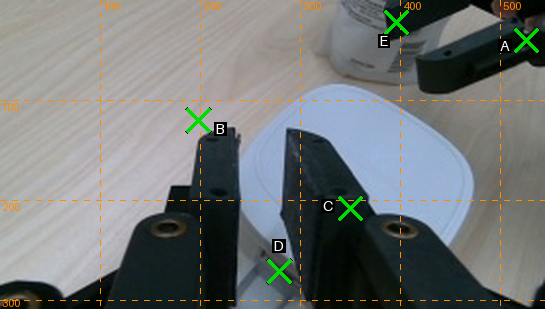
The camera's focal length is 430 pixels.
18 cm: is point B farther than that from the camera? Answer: Yes.
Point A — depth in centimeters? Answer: 20.8 cm.
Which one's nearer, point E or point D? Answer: Point D.
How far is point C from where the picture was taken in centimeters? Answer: 8.1 cm.
